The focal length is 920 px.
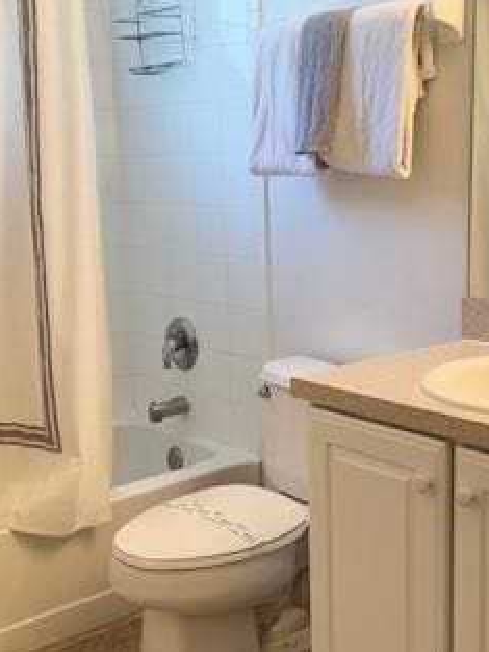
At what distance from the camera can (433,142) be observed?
2.17 meters

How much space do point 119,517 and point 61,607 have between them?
0.28m

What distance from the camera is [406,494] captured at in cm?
167

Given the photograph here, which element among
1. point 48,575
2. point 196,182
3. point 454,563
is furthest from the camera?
point 196,182

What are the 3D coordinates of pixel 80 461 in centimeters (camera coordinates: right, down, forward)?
(-43, 36, 248)

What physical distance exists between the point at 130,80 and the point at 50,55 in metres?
0.89

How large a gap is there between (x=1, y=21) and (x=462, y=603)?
1.74 m

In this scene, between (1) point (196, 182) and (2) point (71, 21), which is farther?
(1) point (196, 182)

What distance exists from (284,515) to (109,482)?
54 cm

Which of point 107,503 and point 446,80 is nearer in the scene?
point 446,80

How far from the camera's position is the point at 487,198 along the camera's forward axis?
2.07 meters

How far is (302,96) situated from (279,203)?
44 cm

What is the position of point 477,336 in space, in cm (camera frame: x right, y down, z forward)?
(55, 2, 213)

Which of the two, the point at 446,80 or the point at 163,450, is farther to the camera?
the point at 163,450

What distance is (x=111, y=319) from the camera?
3.43m

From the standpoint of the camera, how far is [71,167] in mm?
2408

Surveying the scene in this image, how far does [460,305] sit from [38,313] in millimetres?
1078

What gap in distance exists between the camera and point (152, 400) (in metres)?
3.35

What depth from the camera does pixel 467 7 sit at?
2045 mm

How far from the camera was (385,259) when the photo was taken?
235cm

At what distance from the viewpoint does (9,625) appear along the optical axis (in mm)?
2489

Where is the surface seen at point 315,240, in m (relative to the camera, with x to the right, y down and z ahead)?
(0.20, -0.23, 2.56)

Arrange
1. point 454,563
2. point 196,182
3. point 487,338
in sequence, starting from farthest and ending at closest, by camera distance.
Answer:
1. point 196,182
2. point 487,338
3. point 454,563
